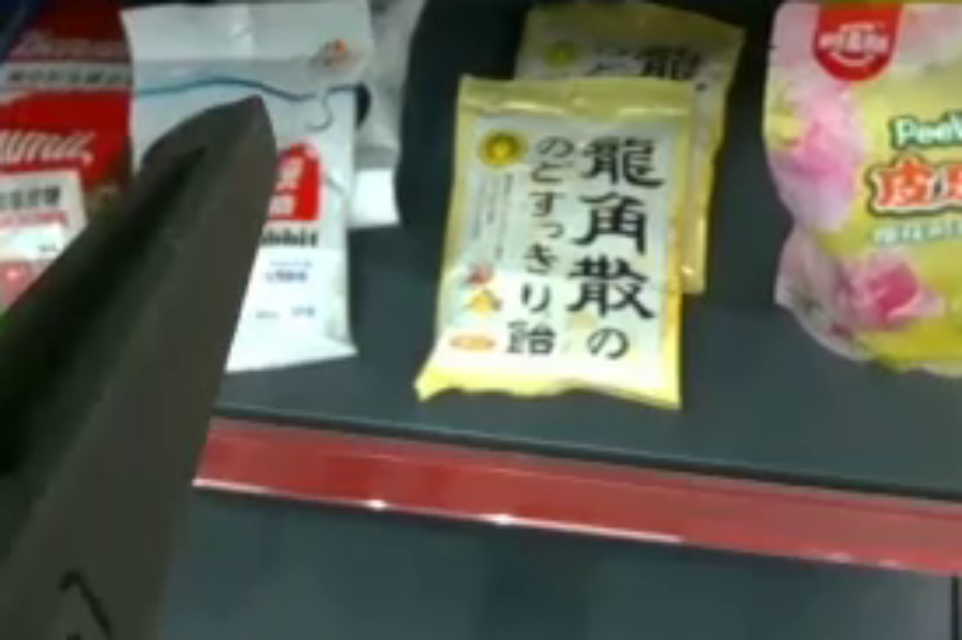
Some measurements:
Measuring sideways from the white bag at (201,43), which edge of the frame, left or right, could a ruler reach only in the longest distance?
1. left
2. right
2. right
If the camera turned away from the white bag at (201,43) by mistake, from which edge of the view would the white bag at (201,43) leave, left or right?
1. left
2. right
1. left
